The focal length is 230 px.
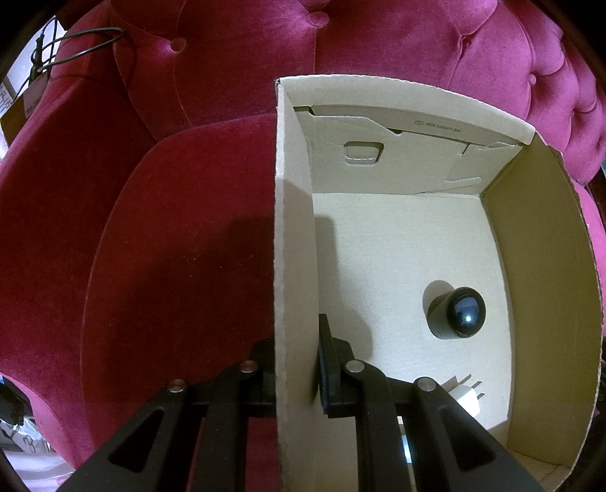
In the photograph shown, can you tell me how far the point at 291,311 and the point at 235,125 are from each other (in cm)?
29.6

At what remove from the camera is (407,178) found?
18.3cm

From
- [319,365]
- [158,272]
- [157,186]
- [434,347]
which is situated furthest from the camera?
[157,186]

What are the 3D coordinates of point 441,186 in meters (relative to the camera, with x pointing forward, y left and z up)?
(0.190, -0.139, 0.073)

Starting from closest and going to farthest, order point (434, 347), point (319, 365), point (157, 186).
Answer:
point (319, 365)
point (434, 347)
point (157, 186)

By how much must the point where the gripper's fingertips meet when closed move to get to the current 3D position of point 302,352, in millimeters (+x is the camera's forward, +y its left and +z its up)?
(-55, -1, 4)

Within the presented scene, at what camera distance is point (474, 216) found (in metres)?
0.193

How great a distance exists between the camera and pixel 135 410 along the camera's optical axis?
145 millimetres

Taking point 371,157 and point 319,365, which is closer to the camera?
point 319,365

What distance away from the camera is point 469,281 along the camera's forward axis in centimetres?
17.2

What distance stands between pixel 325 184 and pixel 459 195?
0.148 m

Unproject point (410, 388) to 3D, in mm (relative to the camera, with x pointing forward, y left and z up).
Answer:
(68, -40, -46)

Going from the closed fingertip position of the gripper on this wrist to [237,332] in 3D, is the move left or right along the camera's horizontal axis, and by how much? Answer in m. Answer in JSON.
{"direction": "left", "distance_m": 0.048}

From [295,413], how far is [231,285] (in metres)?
0.137

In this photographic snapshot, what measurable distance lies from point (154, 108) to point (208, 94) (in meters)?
0.096

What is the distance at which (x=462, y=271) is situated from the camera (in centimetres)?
17.6

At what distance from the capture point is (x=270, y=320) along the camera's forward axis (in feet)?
0.567

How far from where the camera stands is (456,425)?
1.80 inches

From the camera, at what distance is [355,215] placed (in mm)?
200

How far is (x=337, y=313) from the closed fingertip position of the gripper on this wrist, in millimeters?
52

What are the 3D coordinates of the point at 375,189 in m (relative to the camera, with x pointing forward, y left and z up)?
(0.199, -0.069, 0.066)

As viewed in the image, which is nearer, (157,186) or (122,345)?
(122,345)

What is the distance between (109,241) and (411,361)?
0.339m

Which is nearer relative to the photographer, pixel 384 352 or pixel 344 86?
pixel 344 86

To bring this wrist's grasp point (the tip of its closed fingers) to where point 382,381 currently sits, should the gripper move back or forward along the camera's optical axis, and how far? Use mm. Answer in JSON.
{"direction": "back", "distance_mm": 61}

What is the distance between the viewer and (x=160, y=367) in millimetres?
161

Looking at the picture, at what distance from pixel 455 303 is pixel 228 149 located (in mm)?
279
